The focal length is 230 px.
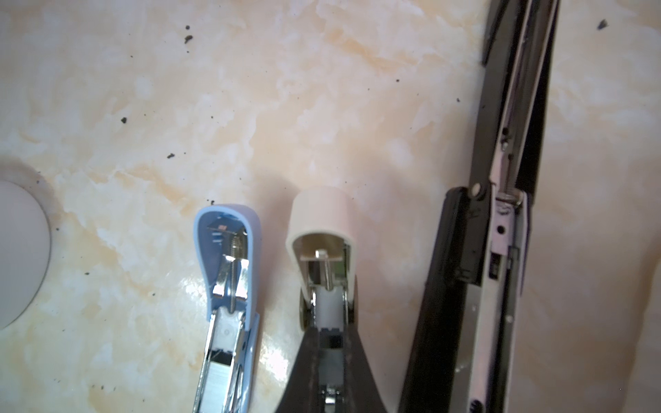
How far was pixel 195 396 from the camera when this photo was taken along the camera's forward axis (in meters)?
0.126

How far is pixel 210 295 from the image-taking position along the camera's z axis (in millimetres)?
113

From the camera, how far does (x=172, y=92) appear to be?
0.154 meters

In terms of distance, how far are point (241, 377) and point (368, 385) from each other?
0.277 ft

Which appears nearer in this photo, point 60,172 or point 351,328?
point 351,328

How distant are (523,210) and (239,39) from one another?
0.190 m

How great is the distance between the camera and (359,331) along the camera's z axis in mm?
126

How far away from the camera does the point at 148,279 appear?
137mm

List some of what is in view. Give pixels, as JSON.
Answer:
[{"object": "open cream stapler", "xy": [322, 214]}]

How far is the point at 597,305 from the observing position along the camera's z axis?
12.2 cm

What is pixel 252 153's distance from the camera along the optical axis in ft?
0.474

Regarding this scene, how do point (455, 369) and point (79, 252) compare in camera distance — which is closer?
point (455, 369)

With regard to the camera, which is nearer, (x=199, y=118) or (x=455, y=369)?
(x=455, y=369)

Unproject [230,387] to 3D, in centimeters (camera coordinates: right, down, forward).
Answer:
(-4.8, 8.3, 11.4)

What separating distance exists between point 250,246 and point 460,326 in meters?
0.099

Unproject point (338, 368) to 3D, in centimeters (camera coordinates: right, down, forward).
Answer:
(0.5, 6.7, 10.3)

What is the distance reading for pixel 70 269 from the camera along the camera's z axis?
140mm

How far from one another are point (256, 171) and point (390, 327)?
0.373 ft
